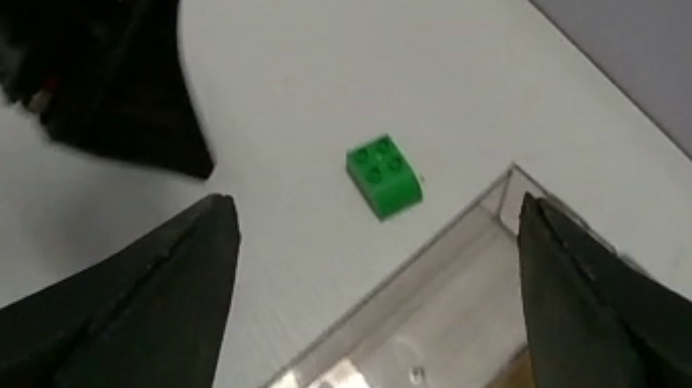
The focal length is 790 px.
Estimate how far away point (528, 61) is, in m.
0.593
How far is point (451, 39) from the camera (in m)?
0.601
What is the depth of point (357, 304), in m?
0.480
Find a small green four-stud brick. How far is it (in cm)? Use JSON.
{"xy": [381, 171], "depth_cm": 50.9}
